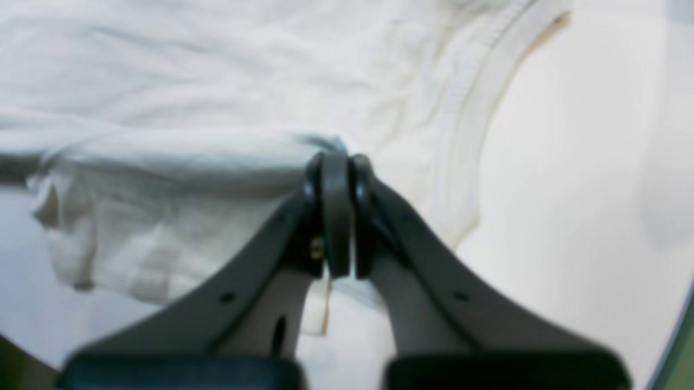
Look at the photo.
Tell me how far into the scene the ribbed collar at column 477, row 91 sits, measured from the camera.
about 0.195 meters

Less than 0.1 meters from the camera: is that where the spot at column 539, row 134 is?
no

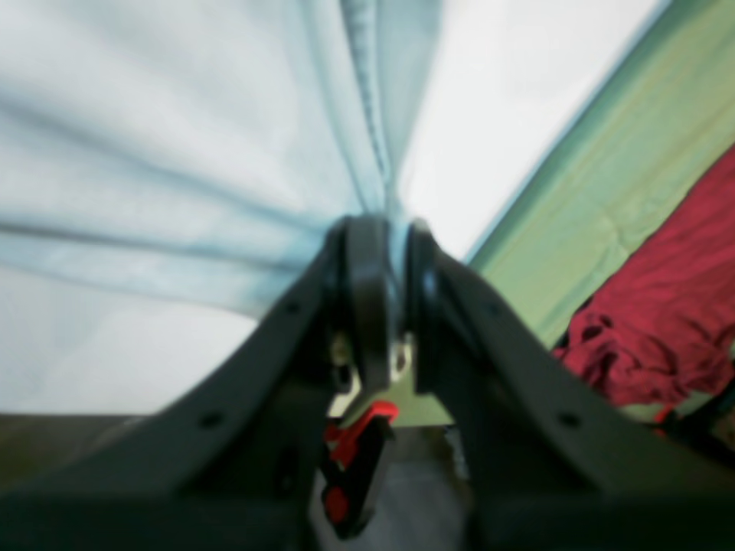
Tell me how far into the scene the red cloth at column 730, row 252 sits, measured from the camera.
about 0.423 meters

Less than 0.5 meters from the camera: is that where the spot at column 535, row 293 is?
yes

